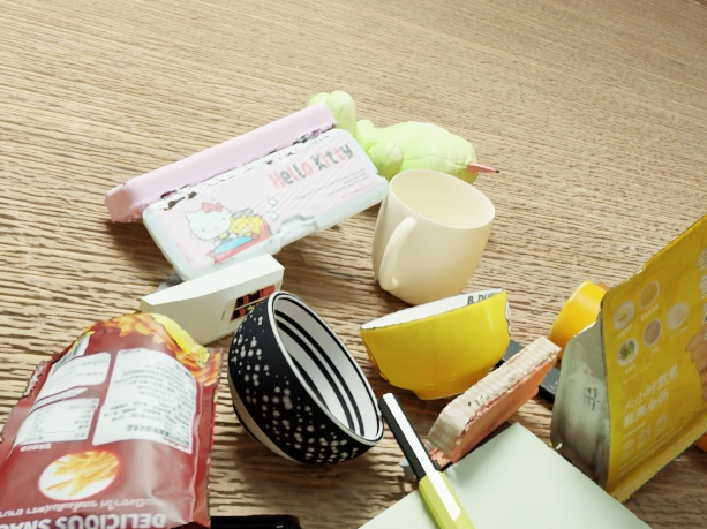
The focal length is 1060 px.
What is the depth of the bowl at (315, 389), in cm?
70.4
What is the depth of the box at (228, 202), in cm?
85.9
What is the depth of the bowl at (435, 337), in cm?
82.2
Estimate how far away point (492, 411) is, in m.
0.775
